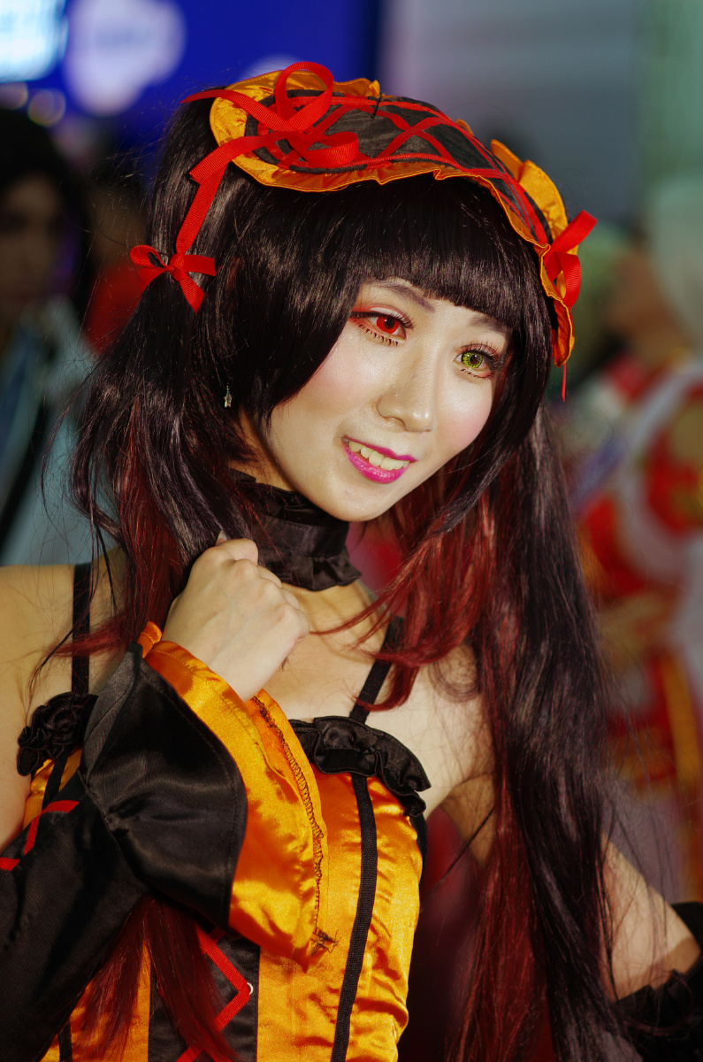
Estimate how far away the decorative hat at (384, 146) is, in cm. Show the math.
Endpoints: (131, 254), (573, 322)
Actual span ~ 26.0 cm
Span in the image = sqrt((573 - 131)**2 + (322 - 254)**2) = 447 px
Focal length ~ 3090 px
Distance = focal length * actual span / span in the image = 3090 * 26.0 / 447 = 179.7 cm
